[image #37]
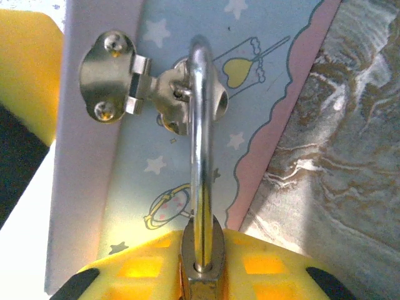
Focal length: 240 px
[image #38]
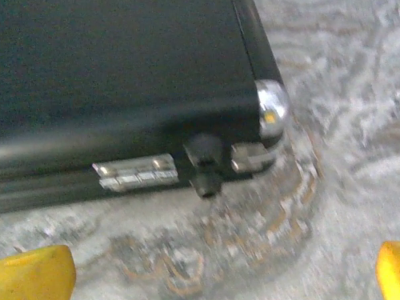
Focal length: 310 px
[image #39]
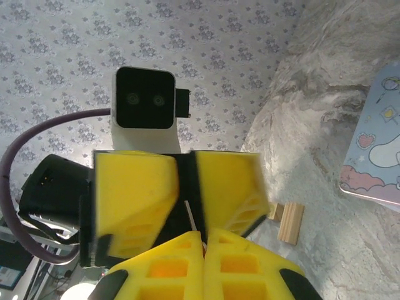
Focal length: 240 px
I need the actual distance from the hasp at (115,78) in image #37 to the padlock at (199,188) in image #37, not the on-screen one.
Approx. 3.7 centimetres
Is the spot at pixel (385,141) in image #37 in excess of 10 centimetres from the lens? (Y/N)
N
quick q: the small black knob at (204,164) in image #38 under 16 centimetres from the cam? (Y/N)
Y
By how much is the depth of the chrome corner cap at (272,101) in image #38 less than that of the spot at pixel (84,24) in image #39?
53.4 centimetres
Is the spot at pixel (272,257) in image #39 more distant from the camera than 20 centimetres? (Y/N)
N
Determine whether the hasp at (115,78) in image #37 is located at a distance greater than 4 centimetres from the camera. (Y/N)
Y
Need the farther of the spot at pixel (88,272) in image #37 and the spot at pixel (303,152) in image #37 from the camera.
The spot at pixel (303,152) in image #37
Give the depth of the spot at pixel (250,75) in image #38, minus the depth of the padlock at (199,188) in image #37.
6.0 centimetres
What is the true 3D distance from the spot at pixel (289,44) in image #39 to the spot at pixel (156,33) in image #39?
Approx. 37.6 centimetres
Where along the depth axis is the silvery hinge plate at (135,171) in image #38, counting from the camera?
Approx. 12.9 centimetres
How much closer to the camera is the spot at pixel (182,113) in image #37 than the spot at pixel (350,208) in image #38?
8.5 centimetres
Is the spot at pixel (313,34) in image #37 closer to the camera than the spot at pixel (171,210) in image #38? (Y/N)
Y
